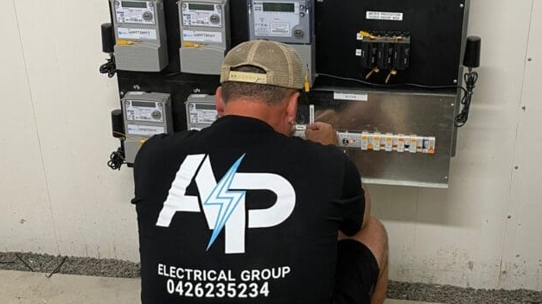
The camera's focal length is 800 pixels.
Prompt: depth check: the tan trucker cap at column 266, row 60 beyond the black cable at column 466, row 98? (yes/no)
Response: No

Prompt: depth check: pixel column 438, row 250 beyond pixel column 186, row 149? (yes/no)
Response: Yes

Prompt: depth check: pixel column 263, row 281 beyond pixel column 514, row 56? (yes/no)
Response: No

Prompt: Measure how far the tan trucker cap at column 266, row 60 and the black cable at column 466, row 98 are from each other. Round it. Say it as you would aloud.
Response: Seventy-three centimetres

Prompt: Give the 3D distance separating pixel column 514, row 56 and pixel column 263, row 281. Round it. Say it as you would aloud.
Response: One hundred eight centimetres

